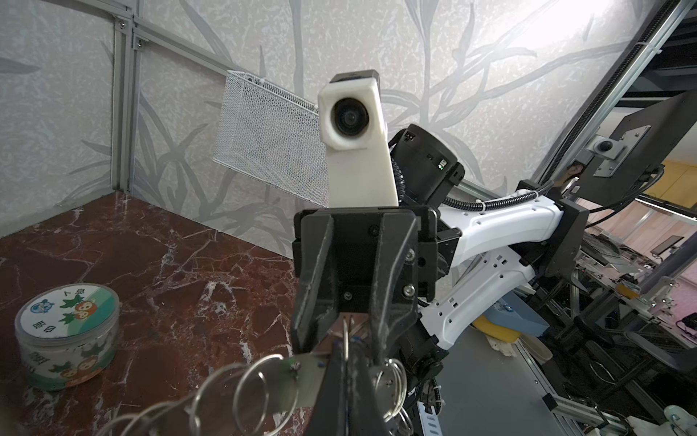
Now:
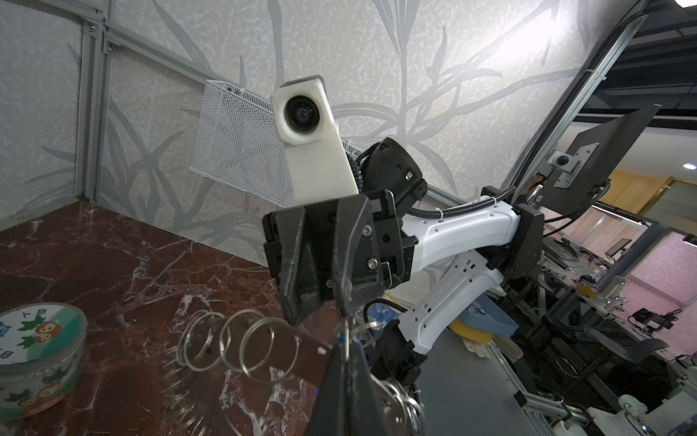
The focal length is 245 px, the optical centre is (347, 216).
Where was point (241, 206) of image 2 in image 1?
[262, 196]
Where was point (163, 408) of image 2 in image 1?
[188, 387]
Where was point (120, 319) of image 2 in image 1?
[150, 301]
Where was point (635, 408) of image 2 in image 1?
[684, 420]
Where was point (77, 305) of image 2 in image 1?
[112, 287]
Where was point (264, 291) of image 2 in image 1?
[284, 280]
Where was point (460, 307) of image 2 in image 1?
[488, 303]
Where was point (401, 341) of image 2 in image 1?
[424, 335]
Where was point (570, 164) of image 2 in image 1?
[614, 150]
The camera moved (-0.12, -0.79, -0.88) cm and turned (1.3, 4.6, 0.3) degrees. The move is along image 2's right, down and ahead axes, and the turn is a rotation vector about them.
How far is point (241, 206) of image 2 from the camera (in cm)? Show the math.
Same point in image 1: (262, 196)
Lens distortion: small
Without the rotation = (262, 196) rotated by (-1.3, -4.6, -0.3) degrees = (239, 202)
Parallax in y = 202 - 206 = -4 px, too small to triangulate
Estimated depth: about 68.1 cm
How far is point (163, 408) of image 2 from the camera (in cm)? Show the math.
Same point in image 1: (188, 387)
Lens distortion: small, but non-square pixels can throw off triangulation
Estimated depth: about 34.1 cm
